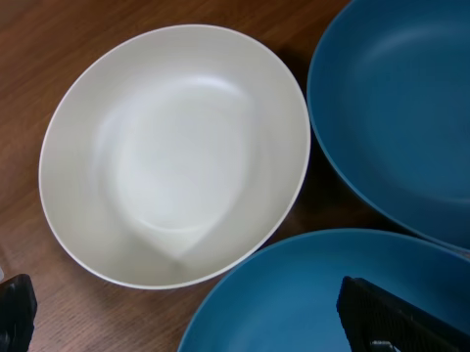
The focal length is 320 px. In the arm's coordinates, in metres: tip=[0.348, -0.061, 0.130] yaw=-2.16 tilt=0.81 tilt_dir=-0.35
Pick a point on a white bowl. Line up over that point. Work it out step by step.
White bowl: pixel (176, 143)
Going straight down, the gripper lands at: (238, 291)
Gap right in the image ≈ -0.053 m
Gap up in the image ≈ 0.121 m
Image right, in the arm's axes = (cos(yaw), sin(yaw)) = (cos(-2.16), sin(-2.16)) = (-0.556, -0.831)
Image up, in the arm's axes = (-sin(yaw), cos(yaw)) = (0.831, -0.556)
Move = gap right × image right + gap up × image up = -0.053 × (-0.556, -0.831) + 0.121 × (0.831, -0.556) = (0.130, -0.023) m
Goal = tip + move = (0.348, -0.061) + (0.130, -0.023) = (0.478, -0.084) m
Distance to move = √(0.130² + (-0.023)²) = 0.132 m
Lined up before the move (within 0.02 m)? 0.132 ≥ 0.02, so no
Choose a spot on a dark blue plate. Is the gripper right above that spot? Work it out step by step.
Dark blue plate: pixel (268, 311)
Going straight down, the gripper lands at: (238, 291)
Gap right in the image ≈ 0.016 m
Gap up in the image ≈ -0.012 m
Image right, in the arm's axes = (cos(yaw), sin(yaw)) = (cos(-2.16), sin(-2.16)) = (-0.556, -0.831)
Image up, in the arm's axes = (-sin(yaw), cos(yaw)) = (0.831, -0.556)
Move = gap right × image right + gap up × image up = 0.016 × (-0.556, -0.831) + (-0.012) × (0.831, -0.556) = (-0.019, -0.007) m
Goal = tip + move = (0.348, -0.061) + (-0.019, -0.007) = (0.329, -0.068) m
Distance to move = √((-0.019)² + (-0.007)²) = 0.02025 m
Lined up (within 0.02 m)? 0.02025 ≥ 0.02, so no
